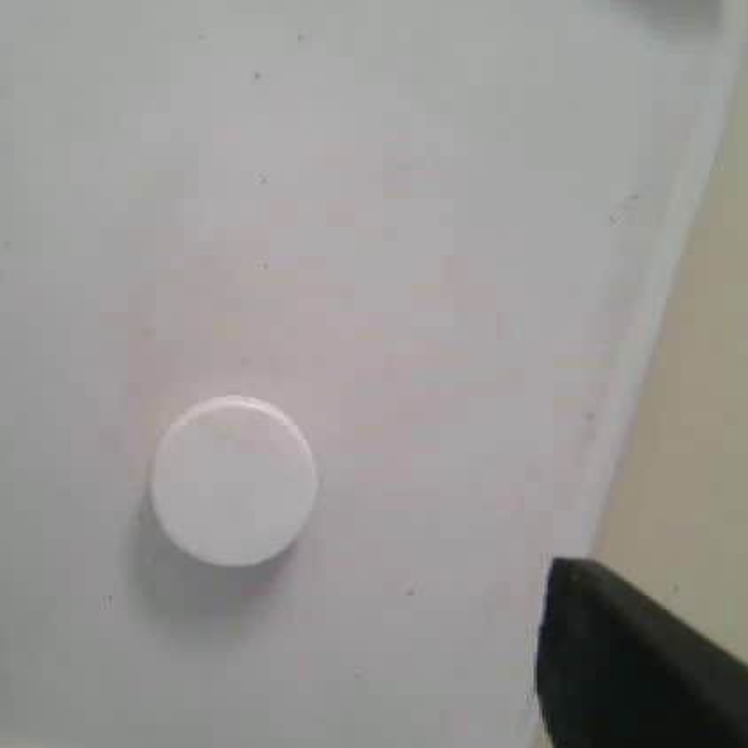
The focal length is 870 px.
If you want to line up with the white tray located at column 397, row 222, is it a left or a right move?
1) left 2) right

2)

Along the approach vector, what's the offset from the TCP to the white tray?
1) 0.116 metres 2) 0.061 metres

1)

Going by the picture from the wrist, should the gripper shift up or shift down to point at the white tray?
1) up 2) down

1)

